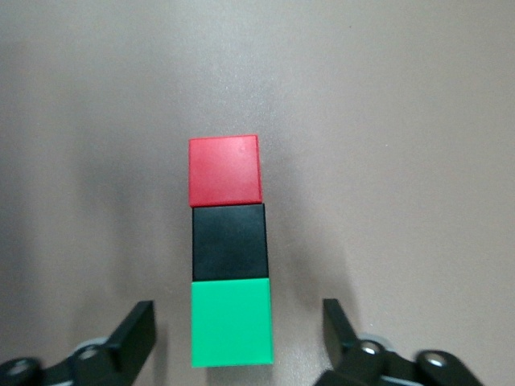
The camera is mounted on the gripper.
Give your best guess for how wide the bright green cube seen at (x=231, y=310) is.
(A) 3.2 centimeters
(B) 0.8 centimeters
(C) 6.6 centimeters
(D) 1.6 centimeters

(A) 3.2 centimeters

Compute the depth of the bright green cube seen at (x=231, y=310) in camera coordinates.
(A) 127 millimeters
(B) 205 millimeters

(A) 127 millimeters

